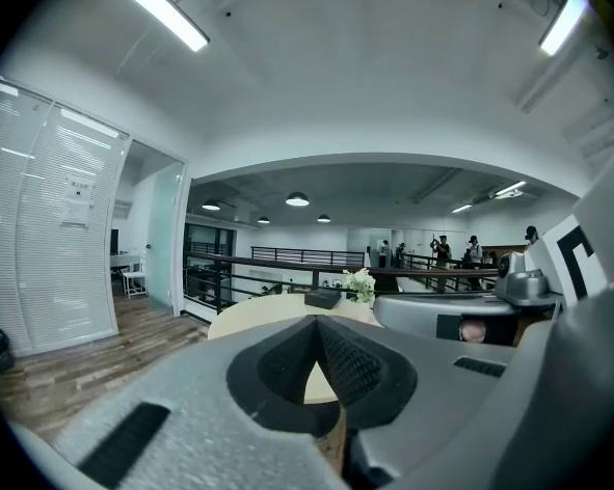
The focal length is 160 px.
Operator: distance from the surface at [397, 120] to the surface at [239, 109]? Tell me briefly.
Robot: Roughly 7.3 feet.
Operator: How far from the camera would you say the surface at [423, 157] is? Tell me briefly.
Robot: Around 4.0 feet.
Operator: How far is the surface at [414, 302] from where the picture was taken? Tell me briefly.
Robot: Looks like 0.3 feet.
